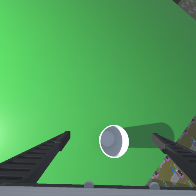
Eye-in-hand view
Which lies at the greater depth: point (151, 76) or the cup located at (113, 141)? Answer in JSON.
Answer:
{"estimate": "point (151, 76)"}
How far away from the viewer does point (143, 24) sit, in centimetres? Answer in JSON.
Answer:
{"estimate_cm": 55.7}
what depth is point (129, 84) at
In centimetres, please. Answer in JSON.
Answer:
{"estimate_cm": 42.2}
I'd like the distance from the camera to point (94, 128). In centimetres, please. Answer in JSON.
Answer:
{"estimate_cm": 34.8}
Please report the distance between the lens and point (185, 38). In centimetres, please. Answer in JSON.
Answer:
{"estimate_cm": 57.0}
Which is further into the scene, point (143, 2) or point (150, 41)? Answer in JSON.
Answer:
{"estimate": "point (143, 2)"}
